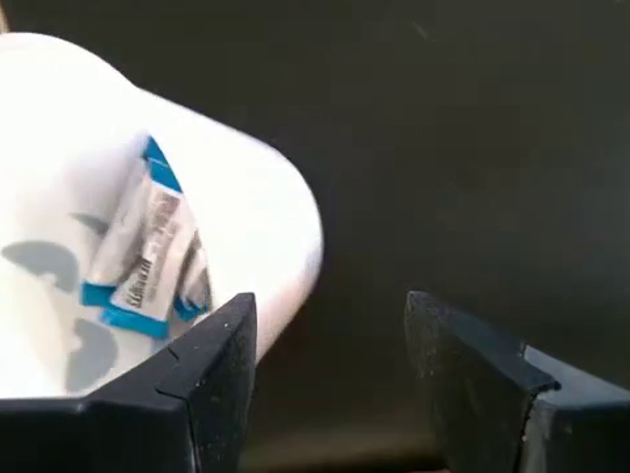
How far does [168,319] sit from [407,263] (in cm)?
12.2

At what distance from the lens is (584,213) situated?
0.593 ft

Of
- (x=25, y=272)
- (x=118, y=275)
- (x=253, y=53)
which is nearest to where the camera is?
(x=25, y=272)

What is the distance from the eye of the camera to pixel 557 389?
0.202 ft

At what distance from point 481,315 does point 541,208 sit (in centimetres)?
5.5

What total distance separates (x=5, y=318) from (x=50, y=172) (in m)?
0.065

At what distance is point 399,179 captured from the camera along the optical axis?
0.676 ft

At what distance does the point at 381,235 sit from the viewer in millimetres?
212

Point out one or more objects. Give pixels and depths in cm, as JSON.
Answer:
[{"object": "white bowl", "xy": [26, 118], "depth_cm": 15.4}]

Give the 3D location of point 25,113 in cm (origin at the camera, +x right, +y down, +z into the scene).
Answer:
(-10.7, -4.5, 15.1)

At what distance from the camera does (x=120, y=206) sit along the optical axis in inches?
8.07

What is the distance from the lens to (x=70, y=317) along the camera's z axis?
194 millimetres

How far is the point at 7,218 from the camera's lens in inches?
6.78

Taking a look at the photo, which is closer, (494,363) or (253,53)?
(494,363)

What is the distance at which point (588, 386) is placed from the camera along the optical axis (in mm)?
62

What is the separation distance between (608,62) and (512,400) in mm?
167

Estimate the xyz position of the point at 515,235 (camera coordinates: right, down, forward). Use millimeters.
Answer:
(88, 0, 191)

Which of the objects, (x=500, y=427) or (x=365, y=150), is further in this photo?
(x=365, y=150)
